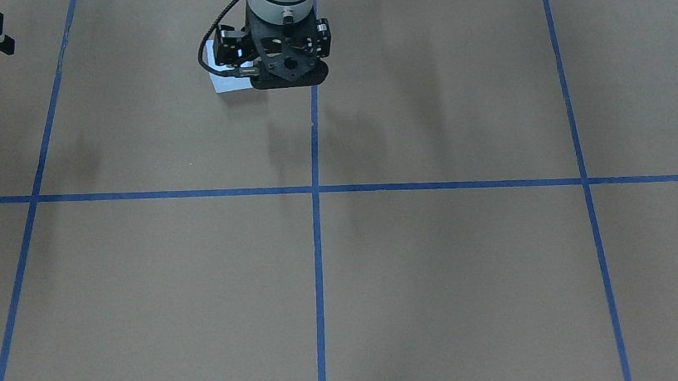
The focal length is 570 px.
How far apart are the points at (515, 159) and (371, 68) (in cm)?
26.6
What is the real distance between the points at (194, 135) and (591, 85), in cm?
63.2
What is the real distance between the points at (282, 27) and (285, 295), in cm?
36.8
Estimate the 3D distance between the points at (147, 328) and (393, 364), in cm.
32.4
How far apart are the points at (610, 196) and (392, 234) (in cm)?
33.1
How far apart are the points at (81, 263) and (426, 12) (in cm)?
64.7
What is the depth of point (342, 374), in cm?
73.2
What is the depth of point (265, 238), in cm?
80.3
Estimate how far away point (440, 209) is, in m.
0.83
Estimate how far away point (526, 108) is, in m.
0.91
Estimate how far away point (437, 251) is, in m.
0.81
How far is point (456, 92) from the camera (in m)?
0.91
